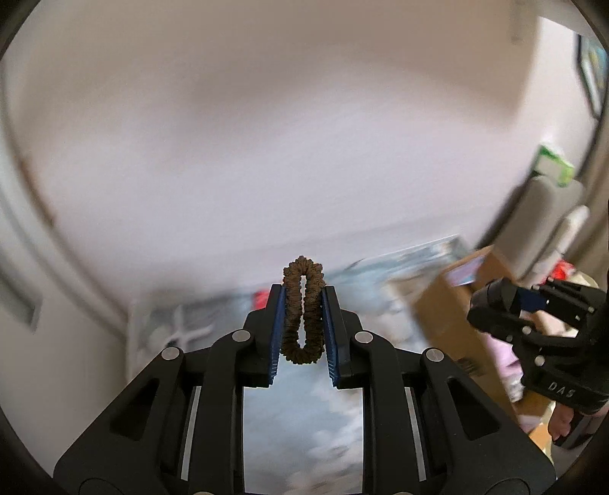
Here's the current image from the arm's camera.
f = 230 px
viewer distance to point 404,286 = 16 inches
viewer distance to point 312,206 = 11 inches
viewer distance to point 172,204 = 9 inches
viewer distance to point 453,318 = 11 inches
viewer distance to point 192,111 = 6 inches
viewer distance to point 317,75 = 7 inches
